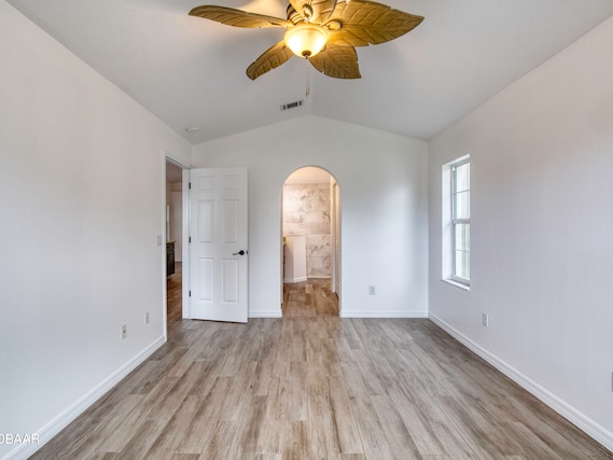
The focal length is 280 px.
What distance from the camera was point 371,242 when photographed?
3.86 m

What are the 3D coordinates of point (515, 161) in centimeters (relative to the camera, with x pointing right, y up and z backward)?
(166, 55, -233)

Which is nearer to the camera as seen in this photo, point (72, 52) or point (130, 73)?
point (72, 52)

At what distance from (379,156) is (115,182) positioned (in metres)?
3.07

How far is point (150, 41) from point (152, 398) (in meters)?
2.46

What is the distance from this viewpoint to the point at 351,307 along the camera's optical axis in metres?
3.86

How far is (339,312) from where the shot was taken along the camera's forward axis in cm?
390

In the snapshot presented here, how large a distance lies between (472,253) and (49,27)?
3.68 m

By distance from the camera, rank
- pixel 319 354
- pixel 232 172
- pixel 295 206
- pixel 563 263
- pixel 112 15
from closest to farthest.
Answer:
pixel 112 15, pixel 563 263, pixel 319 354, pixel 232 172, pixel 295 206

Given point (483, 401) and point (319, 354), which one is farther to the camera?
point (319, 354)

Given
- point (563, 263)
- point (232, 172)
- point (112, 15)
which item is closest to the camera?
point (112, 15)

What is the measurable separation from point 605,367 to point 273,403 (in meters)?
1.99

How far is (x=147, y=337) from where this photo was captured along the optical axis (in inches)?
105

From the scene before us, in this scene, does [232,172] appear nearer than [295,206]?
Yes

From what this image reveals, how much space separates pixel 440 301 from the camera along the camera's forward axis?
3.57 metres

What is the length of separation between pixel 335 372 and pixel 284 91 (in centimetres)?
277

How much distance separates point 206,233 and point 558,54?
365cm

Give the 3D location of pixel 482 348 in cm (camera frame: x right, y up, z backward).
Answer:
(163, -111, -271)

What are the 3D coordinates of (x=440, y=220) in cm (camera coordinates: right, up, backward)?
(163, 12, -355)

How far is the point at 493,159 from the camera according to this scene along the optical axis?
258 cm

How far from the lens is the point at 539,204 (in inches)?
83.2

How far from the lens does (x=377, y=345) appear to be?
2.99 meters

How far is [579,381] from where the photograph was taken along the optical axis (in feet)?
5.93
